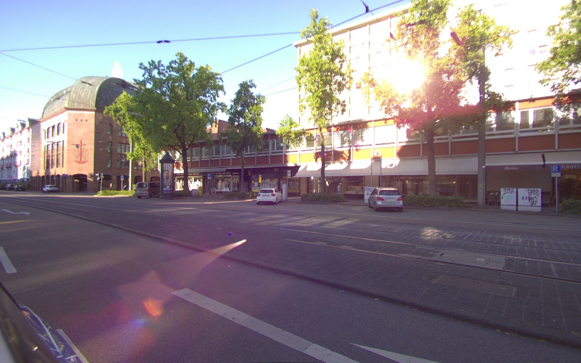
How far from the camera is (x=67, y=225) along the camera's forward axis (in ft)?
34.6

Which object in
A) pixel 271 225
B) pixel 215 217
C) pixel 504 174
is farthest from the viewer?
pixel 504 174

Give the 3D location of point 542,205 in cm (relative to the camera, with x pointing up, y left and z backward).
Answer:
(-148, -1574, -1854)

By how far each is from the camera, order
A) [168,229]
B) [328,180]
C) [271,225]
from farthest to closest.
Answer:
[328,180]
[271,225]
[168,229]

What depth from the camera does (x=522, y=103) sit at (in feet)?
73.6

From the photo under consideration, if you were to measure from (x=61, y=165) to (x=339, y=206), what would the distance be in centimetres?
6281

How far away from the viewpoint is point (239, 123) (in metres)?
34.5

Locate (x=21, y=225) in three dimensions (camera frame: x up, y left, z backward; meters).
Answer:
(-1.54, 9.33, -10.64)

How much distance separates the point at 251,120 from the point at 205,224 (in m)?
27.4

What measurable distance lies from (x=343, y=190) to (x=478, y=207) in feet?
49.4

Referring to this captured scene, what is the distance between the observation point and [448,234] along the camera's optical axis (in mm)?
8505

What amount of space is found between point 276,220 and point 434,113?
1659 cm

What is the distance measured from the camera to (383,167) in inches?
1118

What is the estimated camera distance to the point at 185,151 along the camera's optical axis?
40497mm

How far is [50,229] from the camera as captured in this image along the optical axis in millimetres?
9632

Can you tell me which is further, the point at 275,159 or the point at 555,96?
the point at 275,159

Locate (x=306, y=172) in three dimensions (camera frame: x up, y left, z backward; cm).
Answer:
(86, -222, -3359)

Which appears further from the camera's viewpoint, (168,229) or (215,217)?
(215,217)

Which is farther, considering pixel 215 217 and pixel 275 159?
pixel 275 159

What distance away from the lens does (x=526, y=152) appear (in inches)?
880

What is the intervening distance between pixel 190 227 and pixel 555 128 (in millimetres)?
25566

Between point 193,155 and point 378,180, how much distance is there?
2847 cm

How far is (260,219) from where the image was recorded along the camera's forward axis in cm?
1188
